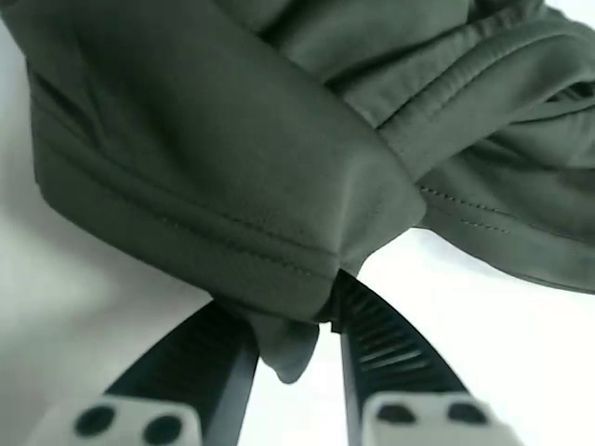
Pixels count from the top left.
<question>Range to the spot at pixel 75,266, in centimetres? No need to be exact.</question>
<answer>around 12 cm</answer>
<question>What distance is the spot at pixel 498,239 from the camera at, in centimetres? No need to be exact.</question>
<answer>around 15 cm</answer>
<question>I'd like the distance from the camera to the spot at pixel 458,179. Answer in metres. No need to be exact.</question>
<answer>around 0.14 m</answer>
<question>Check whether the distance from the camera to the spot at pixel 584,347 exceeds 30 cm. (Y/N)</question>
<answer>N</answer>
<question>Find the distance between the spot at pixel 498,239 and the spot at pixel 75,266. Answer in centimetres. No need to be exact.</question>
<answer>around 14 cm</answer>
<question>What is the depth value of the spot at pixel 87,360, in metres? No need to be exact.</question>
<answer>around 0.12 m</answer>
